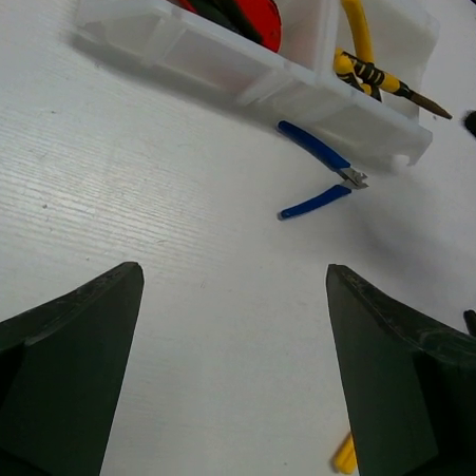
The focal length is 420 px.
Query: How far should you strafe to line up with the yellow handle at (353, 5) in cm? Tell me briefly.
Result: 9.1 centimetres right, approximately.
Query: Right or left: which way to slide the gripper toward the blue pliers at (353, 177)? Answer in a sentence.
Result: I'd say right.
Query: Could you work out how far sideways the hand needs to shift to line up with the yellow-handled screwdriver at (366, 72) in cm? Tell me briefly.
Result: Should be 11.2 centimetres right.
